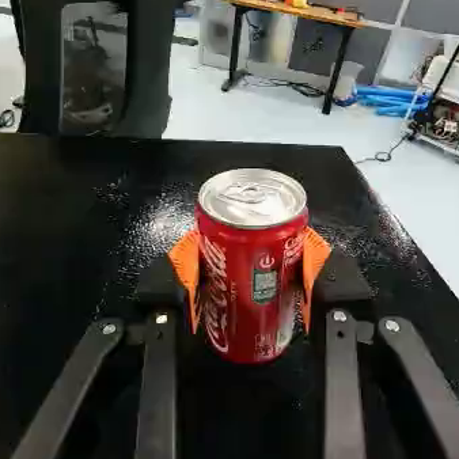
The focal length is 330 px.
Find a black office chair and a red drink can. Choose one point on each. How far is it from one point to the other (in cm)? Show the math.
Black office chair: at (95, 37), depth ≈ 50.6 cm
Red drink can: at (251, 253), depth ≈ 14.6 cm
Difference in the image plane ≈ 35.8 cm
Depth difference = 50.6 − 14.6 = 36.0 cm
Distance = √(difference in the image plane² + depth difference²) = √(35.8² + 36.0²) = 50.8 cm
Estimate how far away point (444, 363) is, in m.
0.217
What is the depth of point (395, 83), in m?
2.970
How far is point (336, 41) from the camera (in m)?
2.824
